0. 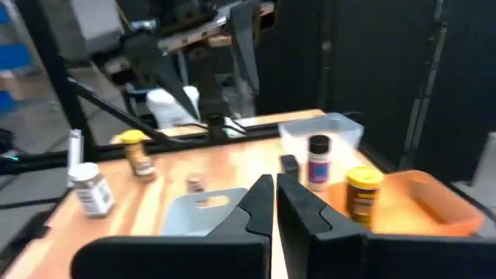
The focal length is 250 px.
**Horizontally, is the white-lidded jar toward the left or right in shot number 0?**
Left.

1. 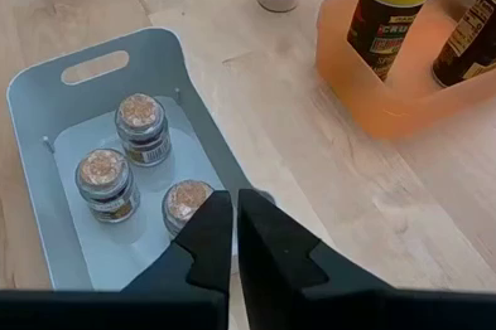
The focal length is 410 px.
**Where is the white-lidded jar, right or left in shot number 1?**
Left.

